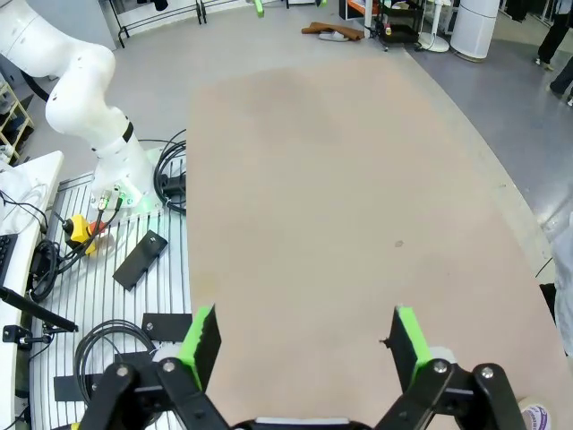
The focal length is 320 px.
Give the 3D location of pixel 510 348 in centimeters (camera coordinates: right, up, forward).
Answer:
(36.1, -20.1, 39.7)

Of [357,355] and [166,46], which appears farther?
[166,46]

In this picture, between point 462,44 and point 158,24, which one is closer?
point 462,44

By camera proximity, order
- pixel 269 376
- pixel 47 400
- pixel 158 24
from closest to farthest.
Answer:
pixel 269 376
pixel 47 400
pixel 158 24

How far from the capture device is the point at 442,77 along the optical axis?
89.15 inches

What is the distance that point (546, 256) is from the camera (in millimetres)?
1367

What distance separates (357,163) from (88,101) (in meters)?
0.55

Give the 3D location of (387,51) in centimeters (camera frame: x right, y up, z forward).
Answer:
(90.6, 154.9, 249.8)

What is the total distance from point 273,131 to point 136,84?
8.215 feet

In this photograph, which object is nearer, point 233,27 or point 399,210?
point 399,210

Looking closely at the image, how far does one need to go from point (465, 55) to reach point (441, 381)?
10.912 ft

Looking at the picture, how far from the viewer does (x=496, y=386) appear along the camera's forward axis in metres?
0.07

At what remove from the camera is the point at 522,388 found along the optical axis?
14.06 inches

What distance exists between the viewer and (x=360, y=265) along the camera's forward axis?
0.50 meters

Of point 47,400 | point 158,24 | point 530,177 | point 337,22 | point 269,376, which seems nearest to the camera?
point 269,376

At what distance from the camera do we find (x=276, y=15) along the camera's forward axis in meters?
3.06

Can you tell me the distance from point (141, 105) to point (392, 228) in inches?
96.40

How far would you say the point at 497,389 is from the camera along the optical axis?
0.07m

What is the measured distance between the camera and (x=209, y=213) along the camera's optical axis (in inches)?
22.80

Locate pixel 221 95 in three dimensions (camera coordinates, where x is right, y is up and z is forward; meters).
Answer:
(-0.171, 0.337, 0.785)

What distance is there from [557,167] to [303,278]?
7.696ft

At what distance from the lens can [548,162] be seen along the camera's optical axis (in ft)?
5.67

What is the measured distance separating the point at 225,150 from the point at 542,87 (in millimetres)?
3342
